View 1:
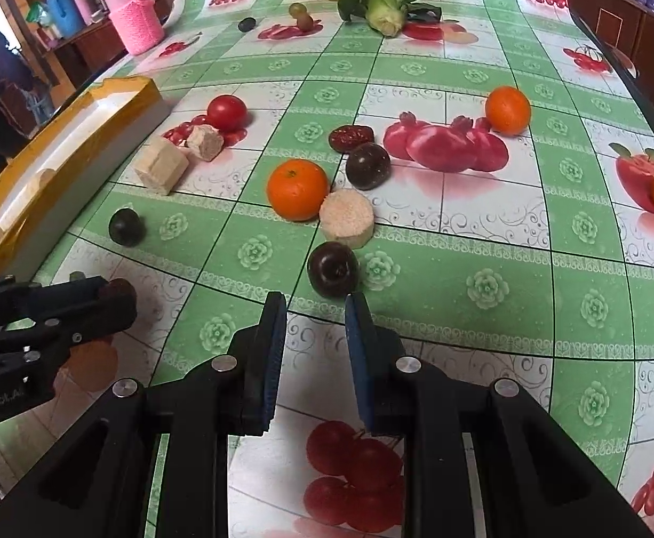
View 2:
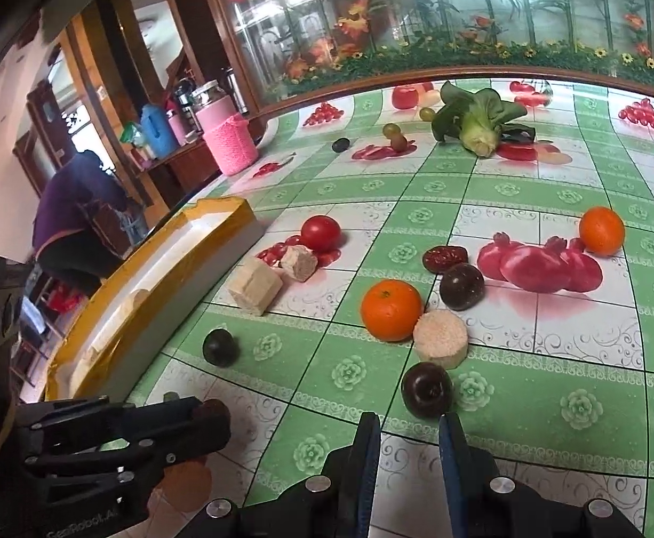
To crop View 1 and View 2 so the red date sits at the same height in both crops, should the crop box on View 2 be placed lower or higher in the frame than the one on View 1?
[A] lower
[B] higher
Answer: A
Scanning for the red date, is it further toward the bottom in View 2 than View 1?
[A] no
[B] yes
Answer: B
